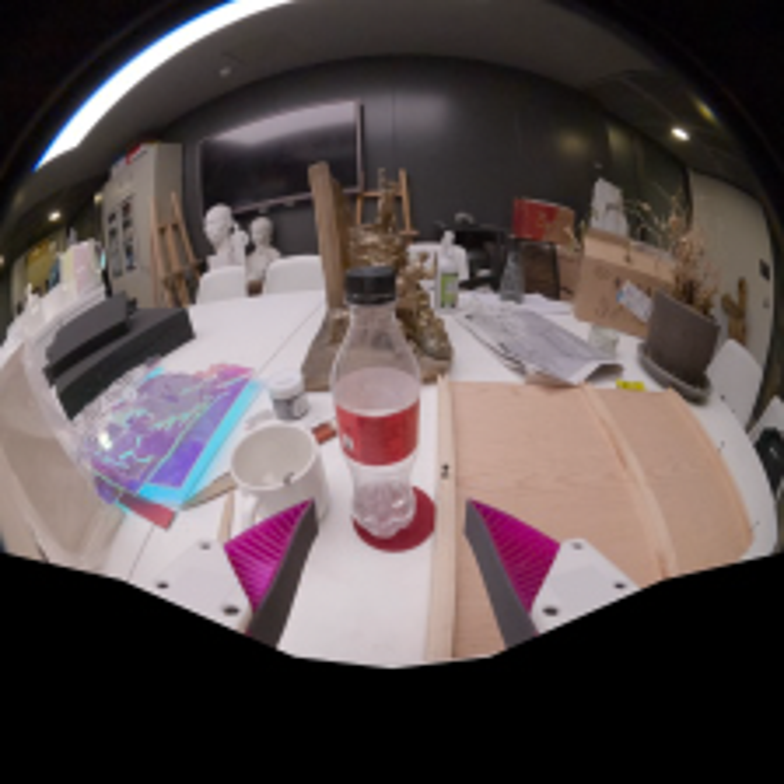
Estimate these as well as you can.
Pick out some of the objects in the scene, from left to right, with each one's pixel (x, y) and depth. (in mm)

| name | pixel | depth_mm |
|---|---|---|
| iridescent plastic sheet | [152, 439] | 344 |
| white plaster bust | [222, 232] | 1822 |
| white plaster bust | [260, 229] | 1985 |
| white mug | [278, 467] | 314 |
| small paint jar | [285, 390] | 414 |
| wooden board | [330, 215] | 473 |
| clear plastic bottle | [376, 376] | 178 |
| bronze statue | [379, 243] | 580 |
| red round coaster | [421, 526] | 287 |
| clear plastic bottle | [512, 281] | 877 |
| newspaper | [526, 341] | 645 |
| cardboard box | [540, 222] | 1677 |
| cardboard box | [607, 260] | 680 |

